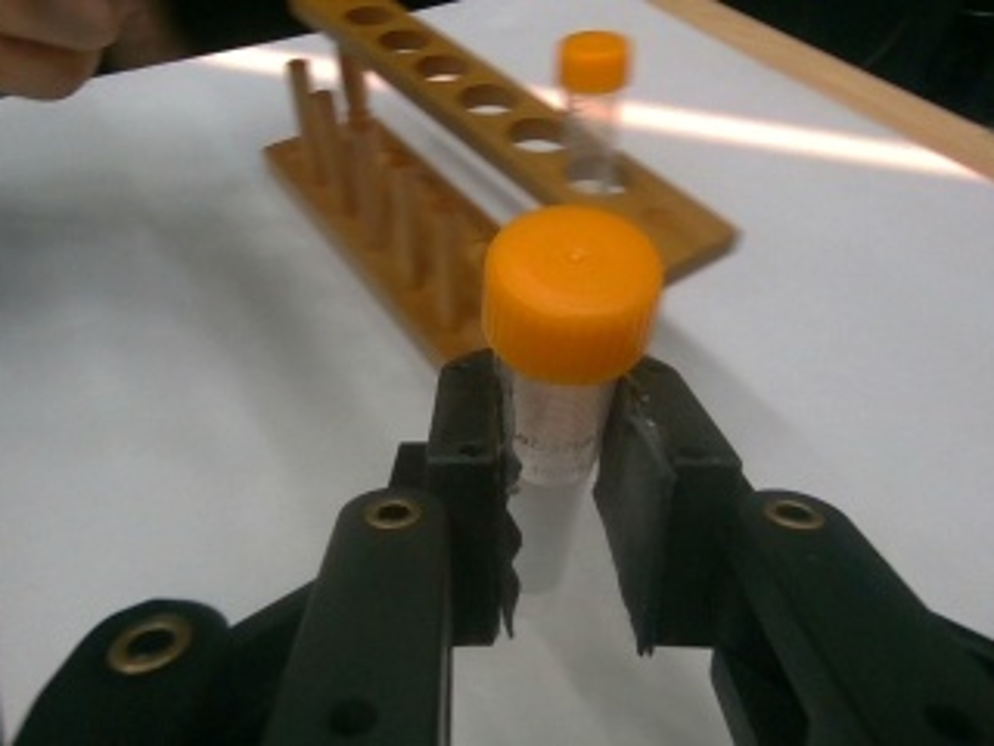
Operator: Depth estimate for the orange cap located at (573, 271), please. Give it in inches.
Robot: Somewhere near 2.5 in.
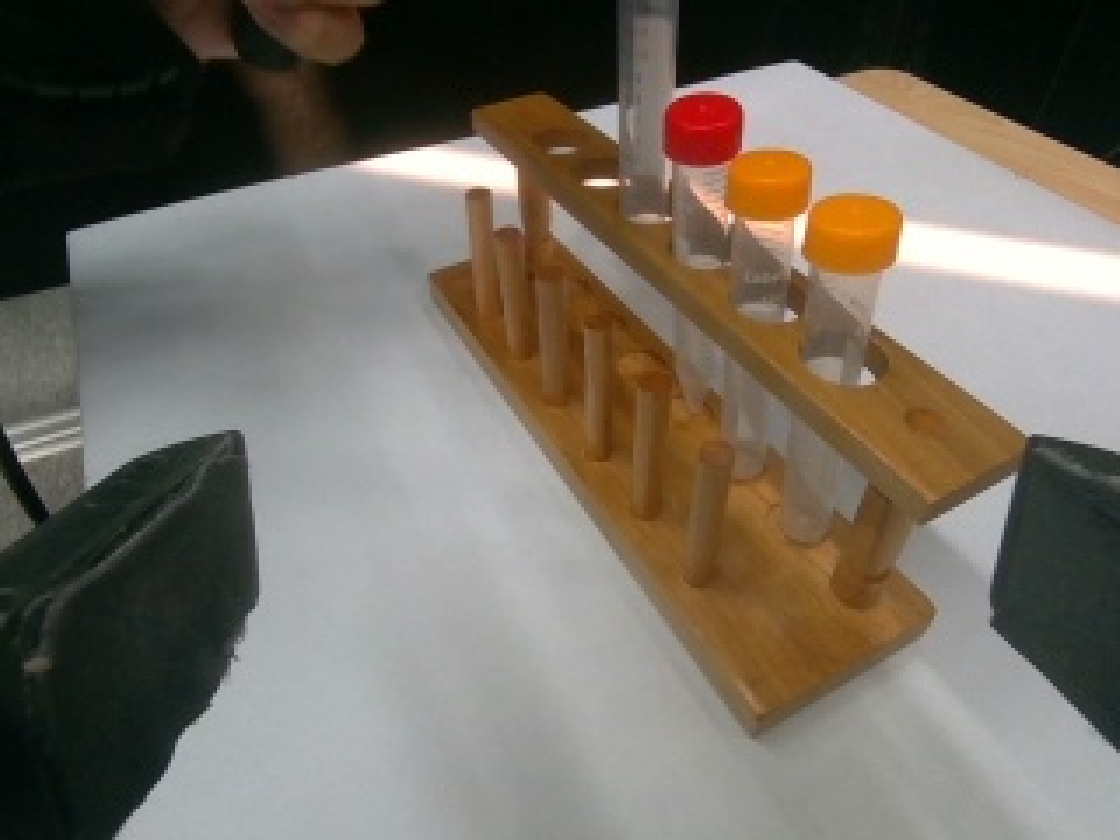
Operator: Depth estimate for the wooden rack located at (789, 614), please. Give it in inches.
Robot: Somewhere near 8.8 in.
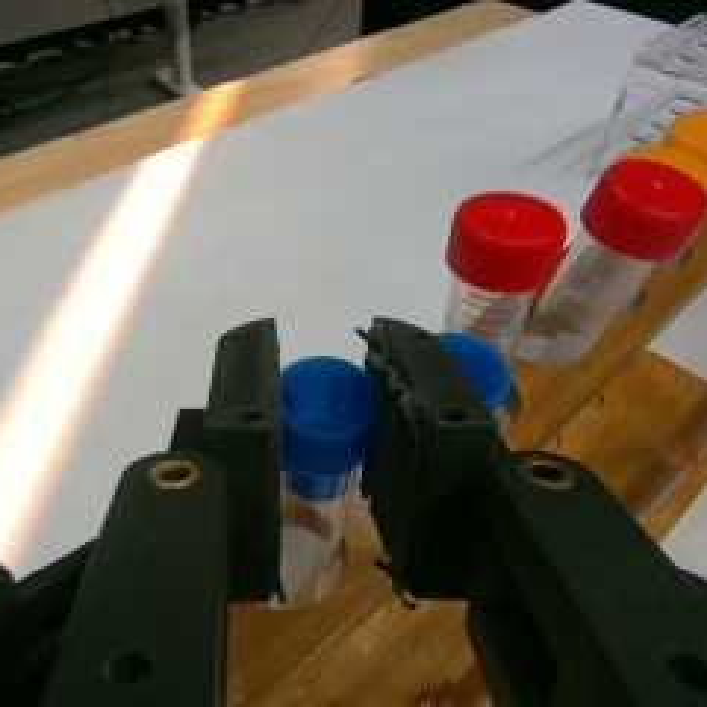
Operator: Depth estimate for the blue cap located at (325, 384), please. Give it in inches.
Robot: Somewhere near 3.7 in.
